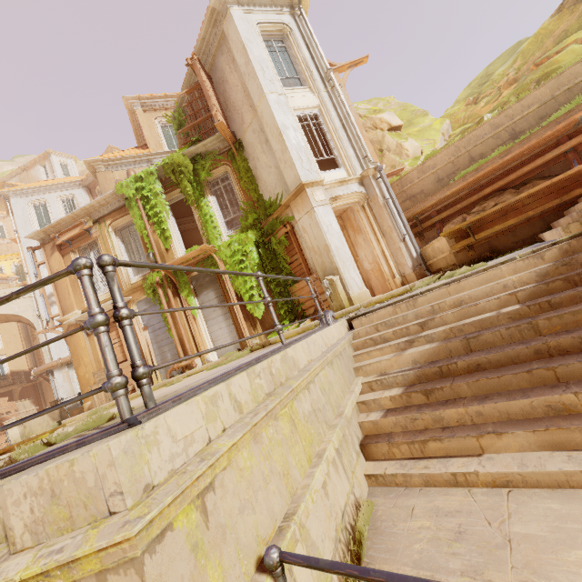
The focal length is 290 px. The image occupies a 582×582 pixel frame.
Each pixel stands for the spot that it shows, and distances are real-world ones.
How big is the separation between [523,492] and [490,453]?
44cm

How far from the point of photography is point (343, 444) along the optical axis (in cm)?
336

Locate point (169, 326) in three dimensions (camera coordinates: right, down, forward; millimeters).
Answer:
(-5287, 1525, 12672)

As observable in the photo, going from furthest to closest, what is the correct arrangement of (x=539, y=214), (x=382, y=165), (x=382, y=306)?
1. (x=382, y=165)
2. (x=539, y=214)
3. (x=382, y=306)

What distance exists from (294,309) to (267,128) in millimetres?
6944

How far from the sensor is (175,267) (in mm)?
2334

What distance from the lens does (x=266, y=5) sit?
11758 mm

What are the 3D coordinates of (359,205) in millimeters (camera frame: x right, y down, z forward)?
(2665, -3336, 11297)

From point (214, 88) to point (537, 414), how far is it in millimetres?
15558

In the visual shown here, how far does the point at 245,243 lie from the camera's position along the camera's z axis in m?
12.2

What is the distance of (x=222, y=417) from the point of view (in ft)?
6.45

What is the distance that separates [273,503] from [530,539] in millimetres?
1971

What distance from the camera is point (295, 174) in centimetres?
1037

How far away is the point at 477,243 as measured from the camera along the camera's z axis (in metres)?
8.23

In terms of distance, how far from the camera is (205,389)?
2.00m

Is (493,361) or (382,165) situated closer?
(493,361)

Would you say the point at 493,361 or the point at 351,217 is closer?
the point at 493,361

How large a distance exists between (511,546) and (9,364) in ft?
140

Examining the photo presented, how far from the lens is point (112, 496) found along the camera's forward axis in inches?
49.8

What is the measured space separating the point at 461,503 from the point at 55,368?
29985 millimetres

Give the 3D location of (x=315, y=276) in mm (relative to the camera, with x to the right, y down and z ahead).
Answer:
(870, -509, 10500)

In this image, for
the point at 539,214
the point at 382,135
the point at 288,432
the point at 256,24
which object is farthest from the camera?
the point at 382,135

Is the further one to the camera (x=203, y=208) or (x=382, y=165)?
(x=203, y=208)
